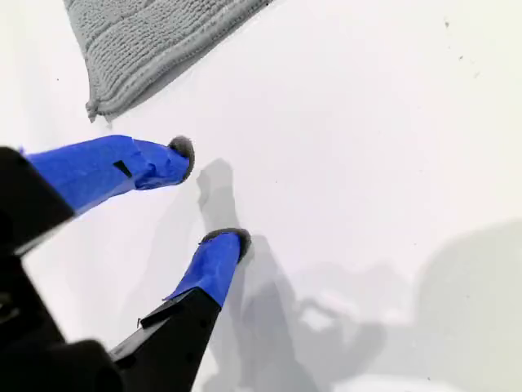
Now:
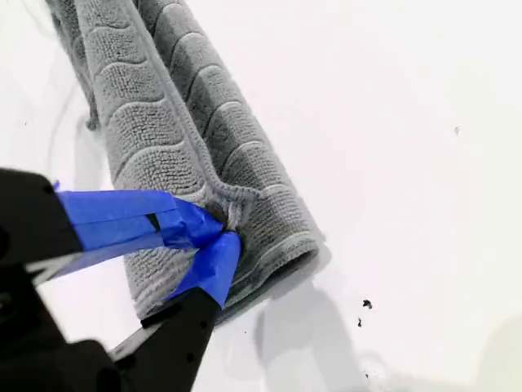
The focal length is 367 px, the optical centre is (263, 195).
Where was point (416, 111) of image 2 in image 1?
out of view
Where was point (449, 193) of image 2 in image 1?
out of view
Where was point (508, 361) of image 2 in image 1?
out of view
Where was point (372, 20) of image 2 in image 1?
out of view
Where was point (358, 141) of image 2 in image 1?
out of view
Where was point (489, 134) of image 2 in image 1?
out of view
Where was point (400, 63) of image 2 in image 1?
out of view
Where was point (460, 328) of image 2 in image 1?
out of view
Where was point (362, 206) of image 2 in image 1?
out of view
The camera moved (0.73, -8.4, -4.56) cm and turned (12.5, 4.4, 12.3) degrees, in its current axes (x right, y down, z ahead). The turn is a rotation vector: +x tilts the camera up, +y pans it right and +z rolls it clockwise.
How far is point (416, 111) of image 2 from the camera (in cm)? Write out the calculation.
Match in image 1: out of view, so can't triangulate
Depth ~ 15.7 cm
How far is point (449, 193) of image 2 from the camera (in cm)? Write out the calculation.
Match in image 1: out of view, so can't triangulate
Depth ~ 15.0 cm
